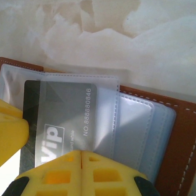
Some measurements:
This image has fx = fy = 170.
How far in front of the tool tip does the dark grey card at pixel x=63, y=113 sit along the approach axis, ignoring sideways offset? 1.8 centimeters
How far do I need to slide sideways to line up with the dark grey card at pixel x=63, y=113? left 1.0 centimeters
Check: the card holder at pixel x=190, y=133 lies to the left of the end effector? nope
